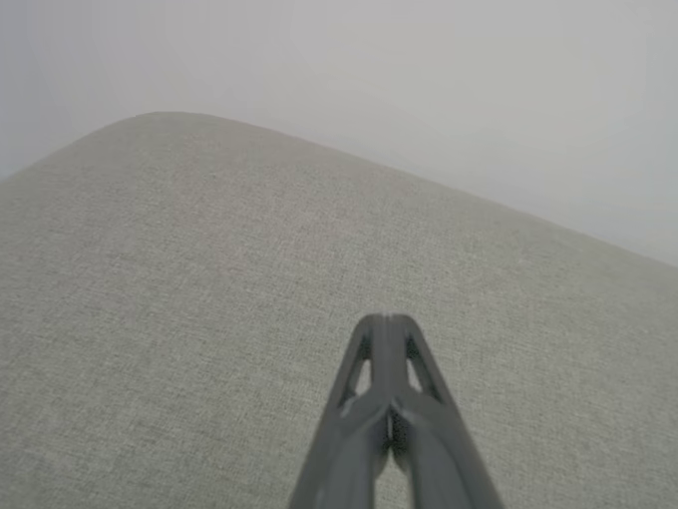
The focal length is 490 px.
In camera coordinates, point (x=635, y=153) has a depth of 0.530m.
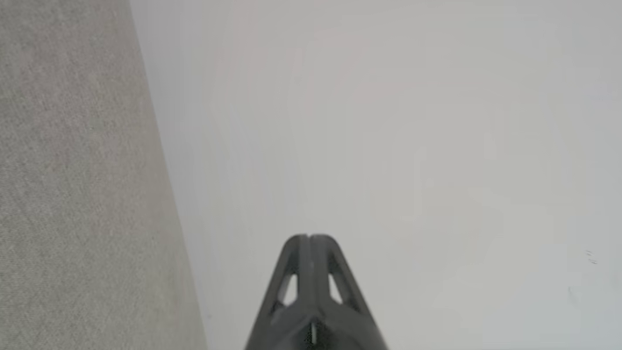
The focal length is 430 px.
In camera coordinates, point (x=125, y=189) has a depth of 0.268m.
